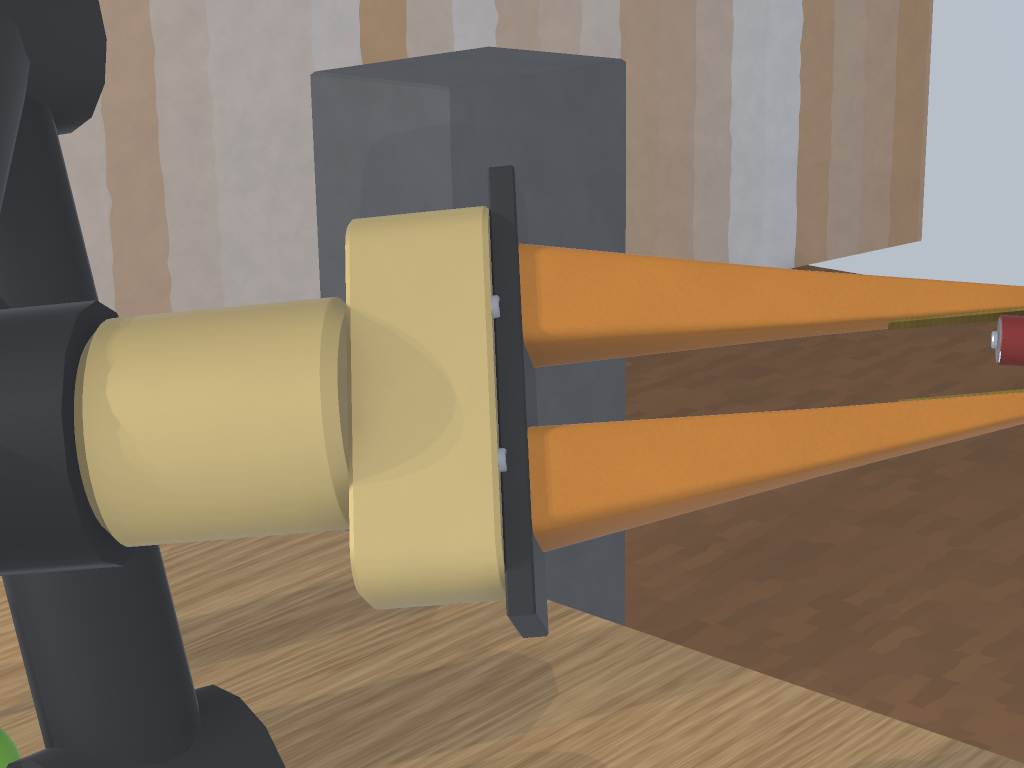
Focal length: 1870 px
From this vantage point, how far off is pixel [473, 606] in mm?

1168

I'd like the distance from the camera to pixel [928, 18]. Report lengths in mm.

5707

How far off is pixel [71, 37] from pixel [640, 345] in mm?

354

nearer the camera? pixel [640, 345] or pixel [71, 37]

pixel [640, 345]

Estimate depth: pixel [433, 599]. Report lengths in mm.

390

What is the depth value of pixel [406, 280] in mm?

398

Depth estimate for pixel [908, 65], please. Report lengths in mm.

5700

